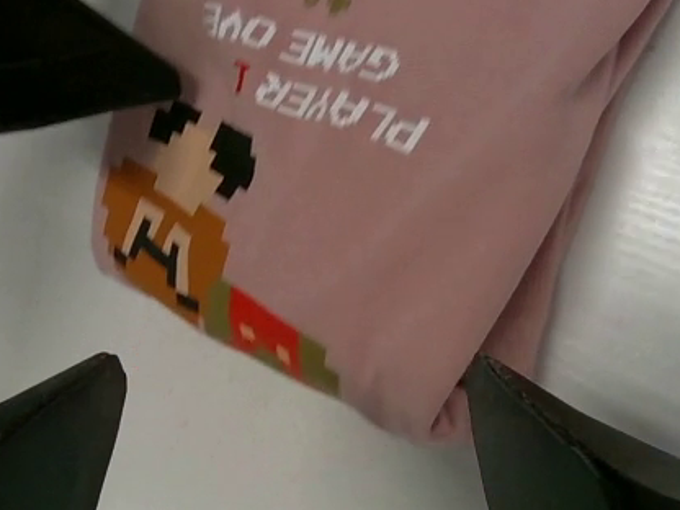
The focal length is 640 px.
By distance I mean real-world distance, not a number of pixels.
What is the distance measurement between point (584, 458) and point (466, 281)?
0.382ft

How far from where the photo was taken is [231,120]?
273mm

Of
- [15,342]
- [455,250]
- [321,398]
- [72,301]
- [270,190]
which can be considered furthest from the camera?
[15,342]

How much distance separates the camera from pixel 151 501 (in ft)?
1.10

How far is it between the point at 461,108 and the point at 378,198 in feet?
0.13

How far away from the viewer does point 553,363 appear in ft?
0.75

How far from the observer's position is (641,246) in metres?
0.22

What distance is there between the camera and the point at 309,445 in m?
0.28

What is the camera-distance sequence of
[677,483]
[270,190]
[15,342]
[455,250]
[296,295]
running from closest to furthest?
1. [677,483]
2. [455,250]
3. [296,295]
4. [270,190]
5. [15,342]

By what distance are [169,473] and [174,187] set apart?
15.2cm

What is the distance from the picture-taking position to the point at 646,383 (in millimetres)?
212

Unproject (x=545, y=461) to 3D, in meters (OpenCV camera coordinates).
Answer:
(0.032, 0.032, 0.098)

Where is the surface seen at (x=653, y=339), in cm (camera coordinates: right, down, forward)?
(10.4, 2.8, 21.2)

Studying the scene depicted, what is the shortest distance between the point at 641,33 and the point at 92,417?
195 millimetres

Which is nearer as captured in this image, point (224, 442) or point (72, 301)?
point (224, 442)

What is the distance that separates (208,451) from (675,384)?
0.21m

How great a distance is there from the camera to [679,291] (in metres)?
0.21

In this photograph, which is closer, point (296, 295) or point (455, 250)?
point (455, 250)

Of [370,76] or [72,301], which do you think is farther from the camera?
[72,301]

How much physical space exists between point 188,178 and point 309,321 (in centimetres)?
10.1

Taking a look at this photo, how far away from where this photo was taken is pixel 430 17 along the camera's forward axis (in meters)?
0.23

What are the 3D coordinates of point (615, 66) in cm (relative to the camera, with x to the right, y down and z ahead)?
(8.7, -5.9, 20.7)

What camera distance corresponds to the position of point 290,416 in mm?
290
